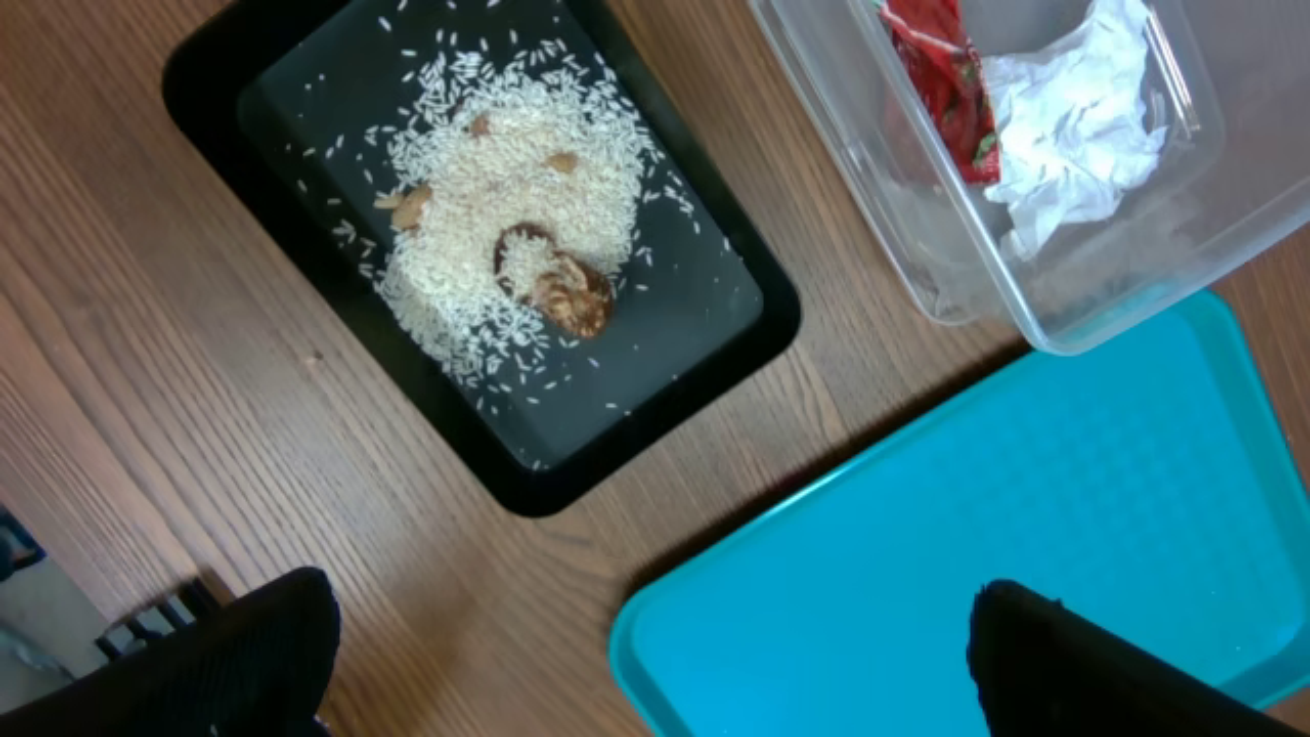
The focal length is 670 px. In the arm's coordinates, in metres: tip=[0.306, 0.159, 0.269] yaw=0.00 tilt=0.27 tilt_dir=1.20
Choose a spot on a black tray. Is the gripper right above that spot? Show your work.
Black tray: at (283, 78)
Where the gripper would land: (606, 331)
Offset right in the image: about -0.157 m
Offset up in the image: about 0.124 m
Image right, in the arm's axes = (cos(yaw), sin(yaw)) = (cos(0.00), sin(0.00)) = (1.000, 0.000)
Image up, in the arm's axes = (-sin(yaw), cos(yaw)) = (0.000, 1.000)
Move = offset right * image right + offset up * image up = -0.157 * (1.000, 0.000) + 0.124 * (0.000, 1.000) = (-0.157, 0.124) m
Goal = tip + move = (0.306, 0.159) + (-0.157, 0.124) = (0.149, 0.283) m
Distance to move = sqrt((-0.157)^2 + 0.124^2) = 0.200 m
Lined up (within 0.02 m)? 0.200 >= 0.02, so no
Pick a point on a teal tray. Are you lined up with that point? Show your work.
Teal tray: at (1094, 482)
Where the gripper would land: (606, 331)
Offset right in the image: about 0.298 m
Offset up in the image: about -0.094 m
Image right, in the arm's axes = (cos(yaw), sin(yaw)) = (cos(0.00), sin(0.00)) = (1.000, 0.000)
Image up, in the arm's axes = (-sin(yaw), cos(yaw)) = (0.000, 1.000)
Move = offset right * image right + offset up * image up = 0.298 * (1.000, 0.000) + (-0.094) * (0.000, 1.000) = (0.298, -0.094) m
Goal = tip + move = (0.306, 0.159) + (0.298, -0.094) = (0.604, 0.065) m
Distance to move = sqrt(0.298^2 + (-0.094)^2) = 0.312 m
Lined up (within 0.02 m)? 0.312 >= 0.02, so no
